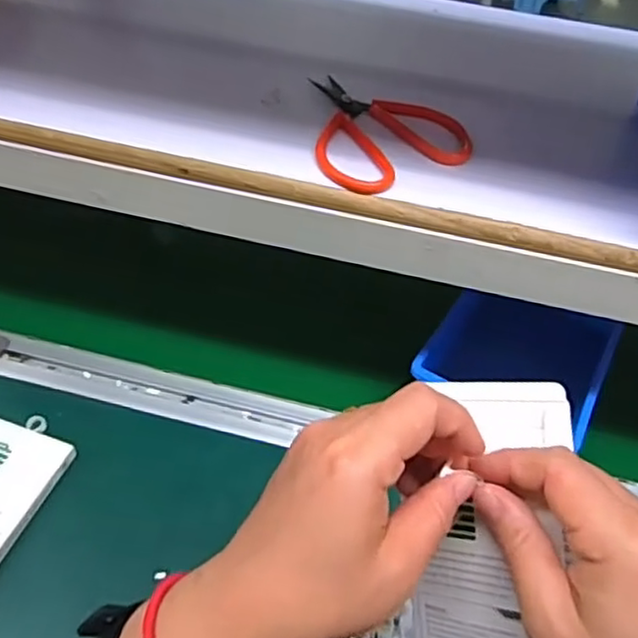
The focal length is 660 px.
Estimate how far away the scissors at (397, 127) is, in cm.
43.4
